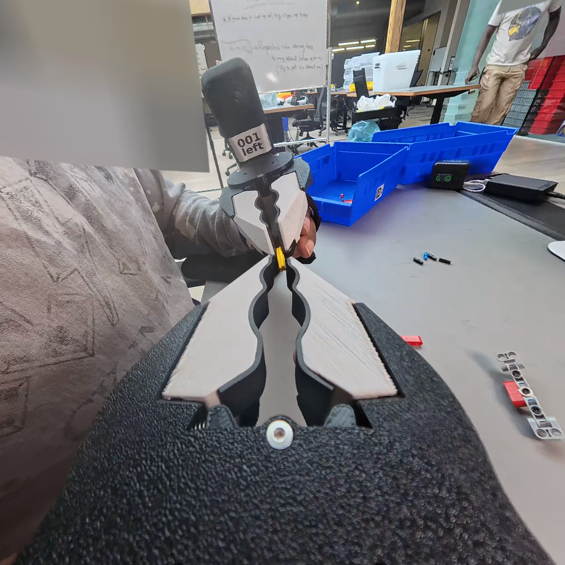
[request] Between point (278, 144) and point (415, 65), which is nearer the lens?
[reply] Point (278, 144)
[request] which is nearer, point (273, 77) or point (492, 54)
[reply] Point (273, 77)
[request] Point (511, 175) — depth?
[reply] Roughly 55 cm
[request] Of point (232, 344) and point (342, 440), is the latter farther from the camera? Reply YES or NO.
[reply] NO
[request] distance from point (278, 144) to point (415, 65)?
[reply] Roughly 291 cm
